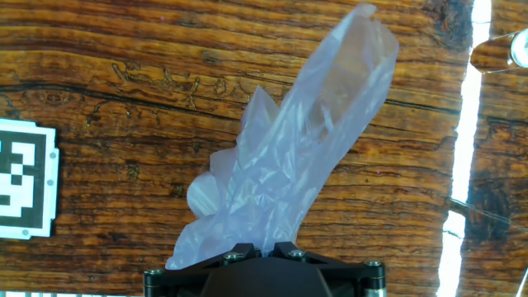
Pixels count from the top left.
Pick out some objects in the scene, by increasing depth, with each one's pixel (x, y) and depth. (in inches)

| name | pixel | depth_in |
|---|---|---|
| black and white marker board | [29, 155] | 23.1 |
| clear glass bottle | [510, 51] | 25.0 |

